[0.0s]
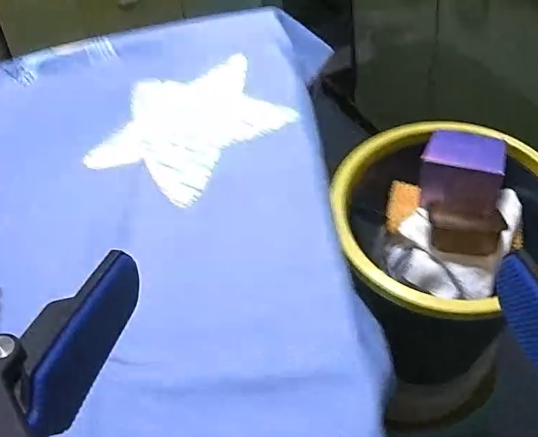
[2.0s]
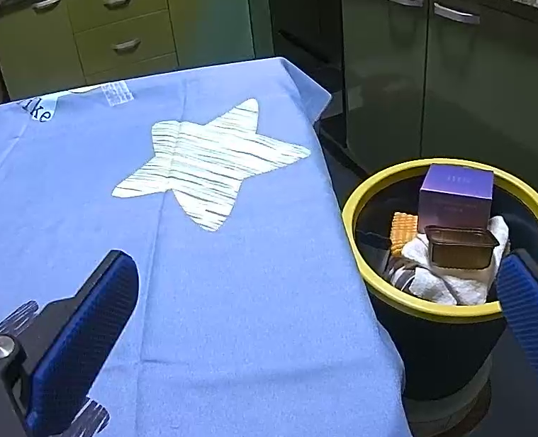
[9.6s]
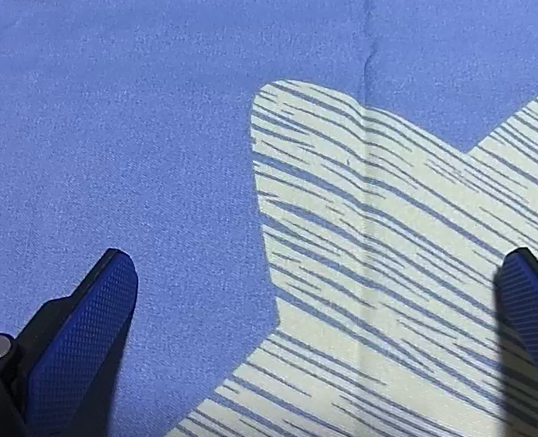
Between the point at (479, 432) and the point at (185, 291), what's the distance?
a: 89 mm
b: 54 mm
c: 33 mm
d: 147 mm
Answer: a
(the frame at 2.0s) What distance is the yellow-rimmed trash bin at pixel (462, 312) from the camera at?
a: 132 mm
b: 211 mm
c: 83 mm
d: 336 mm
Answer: d
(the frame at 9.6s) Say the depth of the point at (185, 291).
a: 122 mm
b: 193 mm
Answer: a
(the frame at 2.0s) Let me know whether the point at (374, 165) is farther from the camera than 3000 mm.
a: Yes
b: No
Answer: b
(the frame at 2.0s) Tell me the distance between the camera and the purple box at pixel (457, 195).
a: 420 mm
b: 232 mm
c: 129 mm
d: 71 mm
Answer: a
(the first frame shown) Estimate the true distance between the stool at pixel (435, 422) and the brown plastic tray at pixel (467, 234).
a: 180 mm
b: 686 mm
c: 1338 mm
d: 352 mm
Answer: d
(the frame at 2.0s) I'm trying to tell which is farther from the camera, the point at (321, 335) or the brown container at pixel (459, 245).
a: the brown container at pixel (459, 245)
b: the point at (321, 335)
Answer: a
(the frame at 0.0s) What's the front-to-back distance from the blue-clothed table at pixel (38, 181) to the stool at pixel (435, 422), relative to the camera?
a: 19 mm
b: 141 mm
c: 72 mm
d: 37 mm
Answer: b
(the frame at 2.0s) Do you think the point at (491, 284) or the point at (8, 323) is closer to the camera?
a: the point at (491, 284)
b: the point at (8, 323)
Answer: b
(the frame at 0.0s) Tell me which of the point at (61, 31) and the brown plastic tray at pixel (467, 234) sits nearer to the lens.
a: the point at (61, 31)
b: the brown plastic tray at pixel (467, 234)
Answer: b
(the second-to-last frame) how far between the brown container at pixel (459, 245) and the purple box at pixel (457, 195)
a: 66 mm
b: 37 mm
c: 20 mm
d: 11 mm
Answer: a
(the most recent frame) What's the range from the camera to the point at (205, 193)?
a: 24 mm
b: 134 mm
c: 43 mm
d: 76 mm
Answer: b
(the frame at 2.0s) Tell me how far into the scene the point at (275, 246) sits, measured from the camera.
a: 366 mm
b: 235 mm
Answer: a
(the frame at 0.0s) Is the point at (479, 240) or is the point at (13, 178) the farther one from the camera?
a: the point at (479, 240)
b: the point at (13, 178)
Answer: b
